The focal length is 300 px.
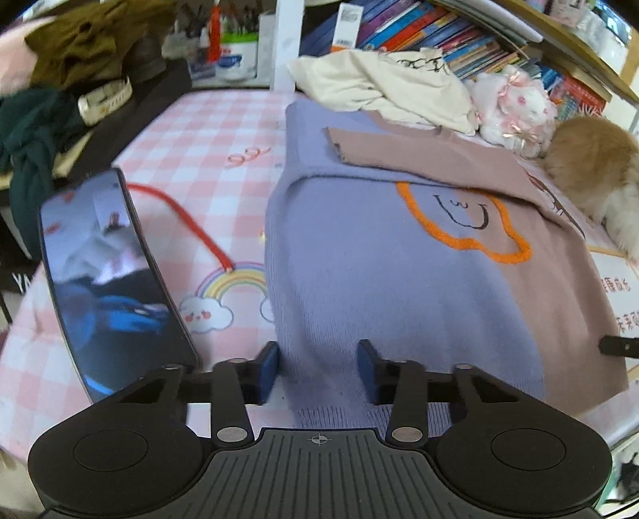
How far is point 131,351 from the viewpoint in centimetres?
14.0

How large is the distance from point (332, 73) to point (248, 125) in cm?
19.0

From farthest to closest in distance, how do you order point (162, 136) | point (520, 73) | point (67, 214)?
point (520, 73)
point (162, 136)
point (67, 214)

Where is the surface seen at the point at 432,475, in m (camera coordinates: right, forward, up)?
(0.022, 0.046, -0.039)

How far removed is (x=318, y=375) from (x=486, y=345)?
4.57 inches

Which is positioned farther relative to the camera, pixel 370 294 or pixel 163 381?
pixel 370 294

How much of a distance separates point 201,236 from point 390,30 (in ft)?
1.800

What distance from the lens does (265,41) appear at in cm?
44.0

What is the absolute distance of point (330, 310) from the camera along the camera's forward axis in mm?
190

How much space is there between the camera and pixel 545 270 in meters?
0.245

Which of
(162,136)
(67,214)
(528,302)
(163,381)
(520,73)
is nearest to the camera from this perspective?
(163,381)

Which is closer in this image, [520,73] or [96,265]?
[96,265]

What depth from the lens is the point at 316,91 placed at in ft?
1.366

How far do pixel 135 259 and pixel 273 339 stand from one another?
0.100 metres

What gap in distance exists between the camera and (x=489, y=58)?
449 millimetres

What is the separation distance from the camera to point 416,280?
0.697 ft

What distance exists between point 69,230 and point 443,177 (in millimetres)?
350

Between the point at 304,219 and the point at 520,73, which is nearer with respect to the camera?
the point at 304,219

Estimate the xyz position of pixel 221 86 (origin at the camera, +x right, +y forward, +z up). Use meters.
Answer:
(-0.200, 0.487, 0.380)

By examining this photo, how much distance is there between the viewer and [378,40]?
0.449m

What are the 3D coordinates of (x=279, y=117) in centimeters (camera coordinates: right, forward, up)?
(-6.0, 38.7, 22.7)

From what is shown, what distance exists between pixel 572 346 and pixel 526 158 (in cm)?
46.0

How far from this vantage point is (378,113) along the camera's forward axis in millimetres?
397
